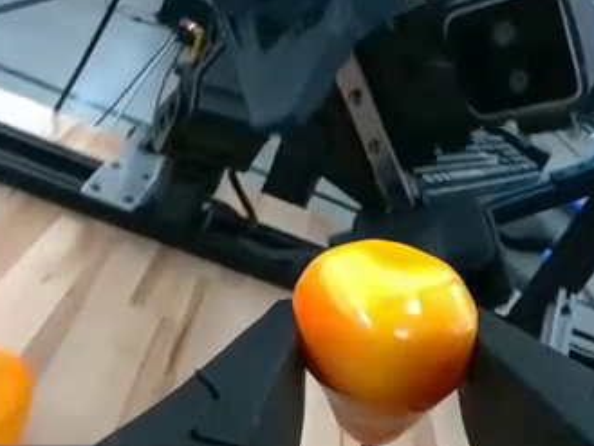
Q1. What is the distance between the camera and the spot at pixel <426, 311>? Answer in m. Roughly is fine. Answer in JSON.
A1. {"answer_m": 0.09}

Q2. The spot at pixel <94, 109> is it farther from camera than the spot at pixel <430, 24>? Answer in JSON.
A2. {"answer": true}

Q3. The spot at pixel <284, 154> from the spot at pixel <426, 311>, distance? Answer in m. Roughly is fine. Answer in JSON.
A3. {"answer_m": 0.72}

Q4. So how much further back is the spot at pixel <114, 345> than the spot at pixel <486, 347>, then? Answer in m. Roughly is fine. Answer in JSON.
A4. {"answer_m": 0.33}

